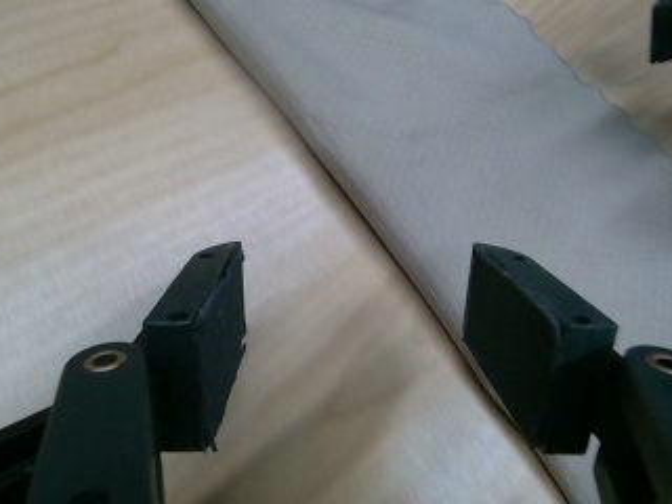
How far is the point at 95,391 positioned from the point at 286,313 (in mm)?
62

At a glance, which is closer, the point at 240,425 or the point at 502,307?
the point at 502,307

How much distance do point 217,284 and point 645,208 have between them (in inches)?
6.37

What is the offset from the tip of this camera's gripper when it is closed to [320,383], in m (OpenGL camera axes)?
(-0.007, -0.025, 0.002)

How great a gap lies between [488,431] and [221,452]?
0.219 ft

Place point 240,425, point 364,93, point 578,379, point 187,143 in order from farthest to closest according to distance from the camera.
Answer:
1. point 364,93
2. point 187,143
3. point 240,425
4. point 578,379

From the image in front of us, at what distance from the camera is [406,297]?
0.13 m

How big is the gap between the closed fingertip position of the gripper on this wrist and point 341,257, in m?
0.02

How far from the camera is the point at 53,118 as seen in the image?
0.13 metres

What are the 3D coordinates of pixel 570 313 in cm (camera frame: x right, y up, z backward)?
(3.4, -0.9, -6.8)

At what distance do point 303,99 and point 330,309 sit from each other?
0.242 feet

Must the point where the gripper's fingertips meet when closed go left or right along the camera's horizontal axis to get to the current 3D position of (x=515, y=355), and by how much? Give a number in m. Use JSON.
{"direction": "right", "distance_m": 0.026}

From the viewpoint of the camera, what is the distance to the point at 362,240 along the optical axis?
134 mm

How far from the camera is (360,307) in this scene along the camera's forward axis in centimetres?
12.4

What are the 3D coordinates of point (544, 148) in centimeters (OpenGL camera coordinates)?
(7.6, 3.8, -17.1)

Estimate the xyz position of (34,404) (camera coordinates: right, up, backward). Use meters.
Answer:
(-0.065, -0.033, -0.094)

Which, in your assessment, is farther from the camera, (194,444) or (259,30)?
(259,30)

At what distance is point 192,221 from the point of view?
4.84 inches

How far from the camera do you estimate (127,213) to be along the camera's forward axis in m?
0.12

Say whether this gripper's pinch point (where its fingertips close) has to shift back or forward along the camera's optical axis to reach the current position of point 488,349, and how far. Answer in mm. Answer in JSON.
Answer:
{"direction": "back", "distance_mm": 30}

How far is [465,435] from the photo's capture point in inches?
4.56

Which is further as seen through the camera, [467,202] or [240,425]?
[467,202]

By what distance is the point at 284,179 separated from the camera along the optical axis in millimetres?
137

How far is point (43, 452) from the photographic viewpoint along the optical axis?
0.05m

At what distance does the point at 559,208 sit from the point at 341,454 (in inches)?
4.20

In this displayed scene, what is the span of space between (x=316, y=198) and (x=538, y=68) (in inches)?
4.84

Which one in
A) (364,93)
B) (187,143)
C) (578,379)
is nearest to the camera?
(578,379)
